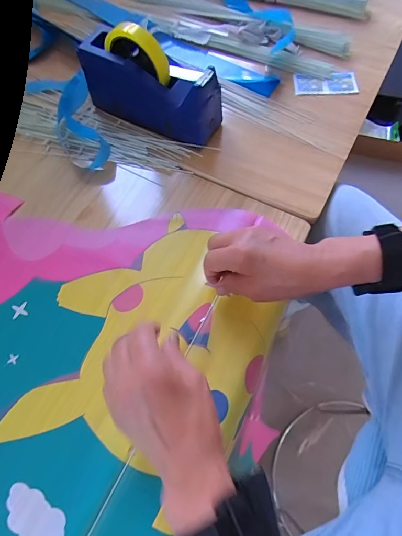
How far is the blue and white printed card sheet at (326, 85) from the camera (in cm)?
56.5
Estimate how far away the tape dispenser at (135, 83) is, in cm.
48.6
